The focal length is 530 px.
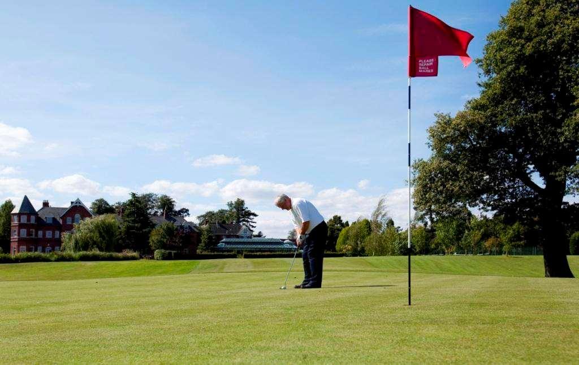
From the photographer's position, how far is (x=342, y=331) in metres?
6.21

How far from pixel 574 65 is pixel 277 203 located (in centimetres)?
2142

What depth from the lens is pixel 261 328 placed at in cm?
646

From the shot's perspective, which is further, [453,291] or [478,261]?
[478,261]

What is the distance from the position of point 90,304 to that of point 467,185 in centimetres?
2414

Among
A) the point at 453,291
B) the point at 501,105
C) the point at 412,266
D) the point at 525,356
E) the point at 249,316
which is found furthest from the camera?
the point at 412,266

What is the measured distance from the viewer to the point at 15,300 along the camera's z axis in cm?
1155

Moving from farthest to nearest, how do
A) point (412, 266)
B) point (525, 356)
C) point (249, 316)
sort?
point (412, 266)
point (249, 316)
point (525, 356)

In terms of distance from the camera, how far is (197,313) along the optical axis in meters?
8.01

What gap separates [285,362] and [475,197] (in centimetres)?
2781

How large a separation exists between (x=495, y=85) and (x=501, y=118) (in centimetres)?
198

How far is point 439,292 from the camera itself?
11.3m

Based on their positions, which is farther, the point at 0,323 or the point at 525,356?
the point at 0,323

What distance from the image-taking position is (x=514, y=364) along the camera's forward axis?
4711 millimetres

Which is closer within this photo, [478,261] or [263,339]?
[263,339]

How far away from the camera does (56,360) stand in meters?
5.21

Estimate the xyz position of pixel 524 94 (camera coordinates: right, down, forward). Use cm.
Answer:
(1291, -485, 2888)

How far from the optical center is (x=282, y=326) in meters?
6.56

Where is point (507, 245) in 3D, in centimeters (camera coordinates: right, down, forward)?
(2992, 869, 7212)

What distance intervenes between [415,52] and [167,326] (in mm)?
7532

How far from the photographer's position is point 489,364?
15.6 feet

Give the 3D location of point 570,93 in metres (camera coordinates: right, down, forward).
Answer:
(14.71, -4.68, 27.53)

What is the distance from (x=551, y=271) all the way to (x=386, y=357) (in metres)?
31.1
